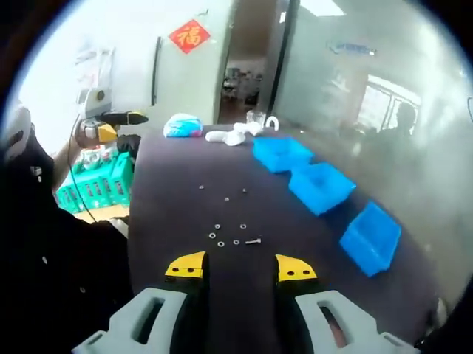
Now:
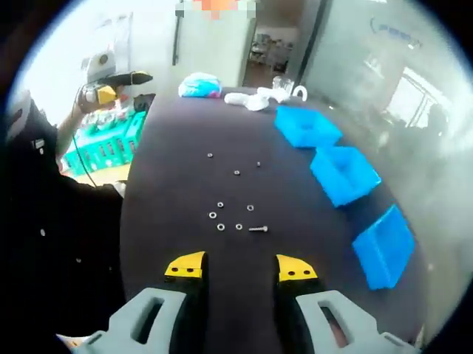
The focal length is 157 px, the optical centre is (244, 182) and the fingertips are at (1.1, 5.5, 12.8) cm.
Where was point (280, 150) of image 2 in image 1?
[261, 177]
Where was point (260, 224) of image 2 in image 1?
[254, 237]
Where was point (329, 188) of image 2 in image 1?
[308, 201]
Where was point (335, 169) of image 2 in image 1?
[311, 183]
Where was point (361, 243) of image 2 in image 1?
[347, 239]
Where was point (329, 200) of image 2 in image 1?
[311, 211]
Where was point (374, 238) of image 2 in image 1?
[358, 232]
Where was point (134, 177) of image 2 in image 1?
[135, 208]
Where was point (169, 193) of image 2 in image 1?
[170, 220]
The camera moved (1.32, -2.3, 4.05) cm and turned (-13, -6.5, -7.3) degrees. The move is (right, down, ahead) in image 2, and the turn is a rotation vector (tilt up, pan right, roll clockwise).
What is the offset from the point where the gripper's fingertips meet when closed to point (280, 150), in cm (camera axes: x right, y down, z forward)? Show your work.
Match in image 1: (261, 177)
Lens distortion: small
With the camera's turn undone = (261, 177) rotated by (13, 6.5, 7.3) degrees = (283, 144)
Shift in y = 144 - 150 = -6 px, too small to triangulate
Estimated depth ~ 33.6 cm
Right of the camera ~ 7.9 cm
Down from the camera ~ -6.9 cm
Offset = (right, down, depth) - fingertips = (7.9, -6.9, 33.6) - (1.1, 5.5, 12.8) = (6.8, -12.4, 20.8) cm
Would closing now pinch that exact spot? no
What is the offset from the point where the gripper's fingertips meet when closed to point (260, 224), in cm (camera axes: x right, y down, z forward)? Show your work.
Match in image 1: (254, 237)
Lens distortion: too large to triangulate
Estimated depth ~ 21.9 cm
Right of the camera ~ 2.3 cm
Down from the camera ~ 6.0 cm
Offset = (right, down, depth) - fingertips = (2.3, 6.0, 21.9) - (1.1, 5.5, 12.8) = (1.2, 0.5, 9.1) cm
Would closing now pinch that exact spot? no
